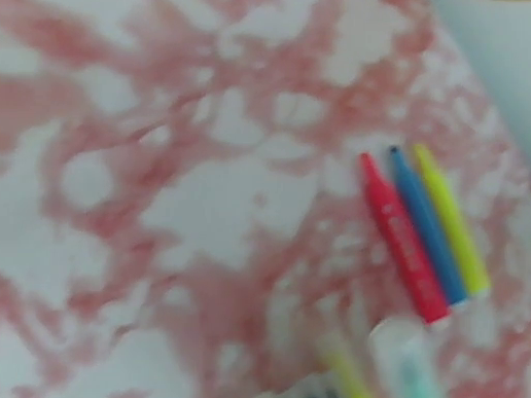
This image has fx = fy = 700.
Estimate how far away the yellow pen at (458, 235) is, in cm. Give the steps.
Actual size ≈ 11.6 cm
Edge pixels: (421, 144), (482, 294)
Size in pixels = √((482 − 421)² + (294 − 144)²) = 162 px
Depth = focal length × actual size ÷ size in pixels = 700 × 11.6 ÷ 162 = 50.1 cm
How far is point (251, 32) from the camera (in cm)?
43.3
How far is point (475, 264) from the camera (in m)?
0.47
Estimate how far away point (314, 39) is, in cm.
47.8
